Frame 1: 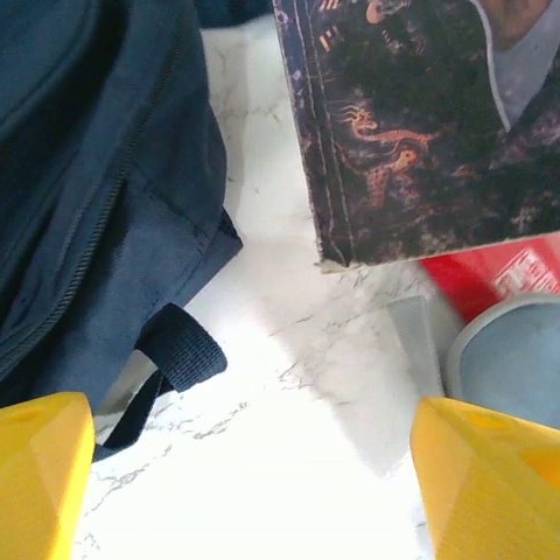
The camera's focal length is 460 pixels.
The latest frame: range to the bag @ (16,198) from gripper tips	0.12 m.
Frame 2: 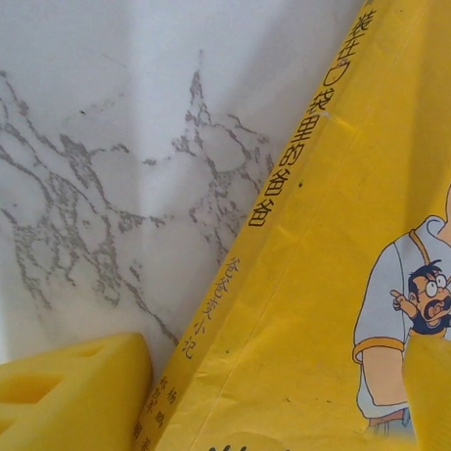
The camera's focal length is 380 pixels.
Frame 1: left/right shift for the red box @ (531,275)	0.15 m to the right.
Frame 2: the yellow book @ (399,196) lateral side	Right.
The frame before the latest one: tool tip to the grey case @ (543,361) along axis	0.09 m.
